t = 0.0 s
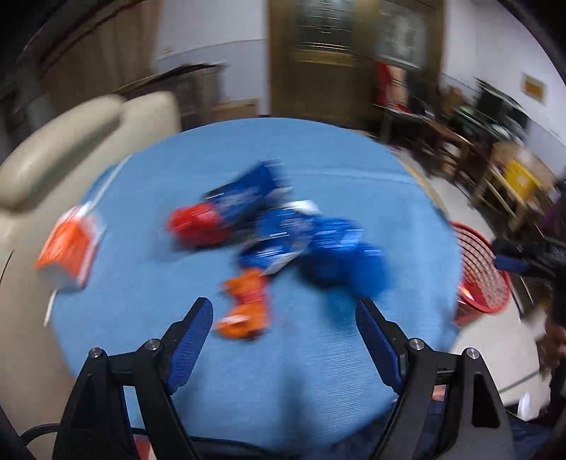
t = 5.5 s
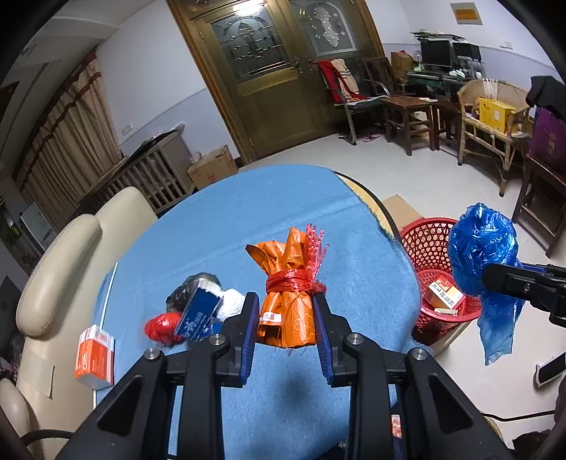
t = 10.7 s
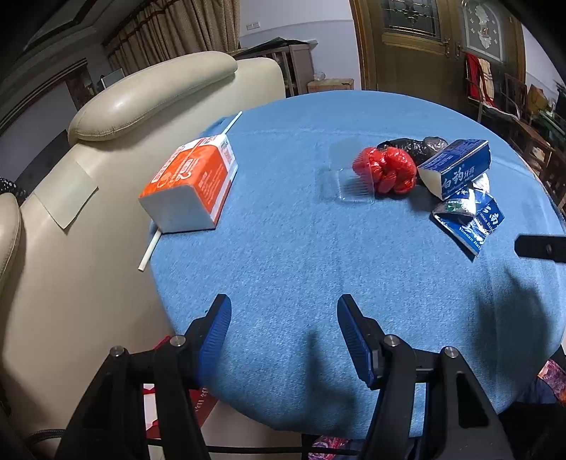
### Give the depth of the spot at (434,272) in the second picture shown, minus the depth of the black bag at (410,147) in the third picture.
186 mm.

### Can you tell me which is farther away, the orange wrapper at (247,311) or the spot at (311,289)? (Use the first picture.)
The spot at (311,289).

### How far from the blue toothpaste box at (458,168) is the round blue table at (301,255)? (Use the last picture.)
Approx. 198 mm.

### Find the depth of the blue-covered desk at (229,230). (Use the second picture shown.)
Approx. 516 mm.

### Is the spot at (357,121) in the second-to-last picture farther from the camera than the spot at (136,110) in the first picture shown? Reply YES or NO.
YES.

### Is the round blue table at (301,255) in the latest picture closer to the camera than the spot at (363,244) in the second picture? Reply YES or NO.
YES.

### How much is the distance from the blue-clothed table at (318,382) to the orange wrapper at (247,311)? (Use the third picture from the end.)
Approx. 100 mm.

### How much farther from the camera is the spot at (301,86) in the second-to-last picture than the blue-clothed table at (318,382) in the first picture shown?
1910 mm.

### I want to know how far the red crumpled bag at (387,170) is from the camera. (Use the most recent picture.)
Approx. 217 mm.

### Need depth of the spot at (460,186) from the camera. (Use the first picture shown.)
Approx. 1583 mm.

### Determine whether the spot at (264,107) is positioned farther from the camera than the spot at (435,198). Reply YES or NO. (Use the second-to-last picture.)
YES.

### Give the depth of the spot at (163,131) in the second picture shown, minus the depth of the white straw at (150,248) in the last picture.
1864 mm.

